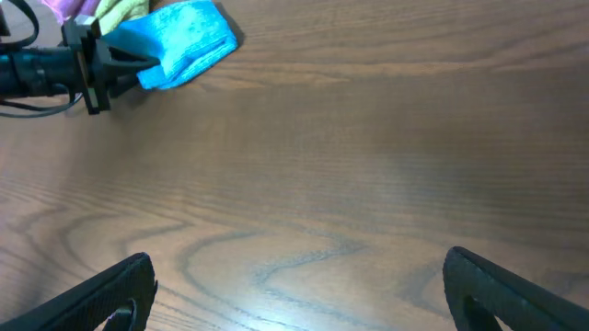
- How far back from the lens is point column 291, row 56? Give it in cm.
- 37.8 cm
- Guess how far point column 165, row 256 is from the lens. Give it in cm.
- 33.9 cm
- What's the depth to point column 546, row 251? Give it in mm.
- 226 mm
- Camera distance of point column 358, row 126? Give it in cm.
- 31.4 cm
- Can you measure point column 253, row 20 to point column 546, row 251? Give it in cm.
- 41.8 cm
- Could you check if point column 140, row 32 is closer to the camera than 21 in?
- yes
